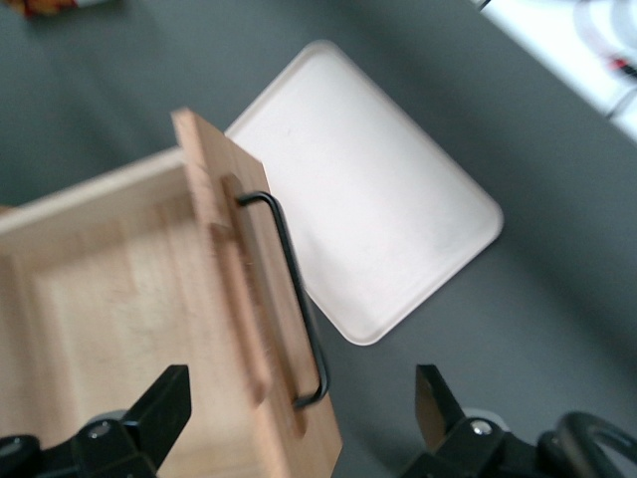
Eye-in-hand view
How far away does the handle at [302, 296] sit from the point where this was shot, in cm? 26.2 centimetres
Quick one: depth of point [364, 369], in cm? 53.7 centimetres
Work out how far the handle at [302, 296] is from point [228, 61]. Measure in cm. 48.9 centimetres
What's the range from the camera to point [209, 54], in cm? 61.3 centimetres
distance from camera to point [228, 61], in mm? 604 millimetres
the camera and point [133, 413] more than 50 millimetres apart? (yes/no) Yes
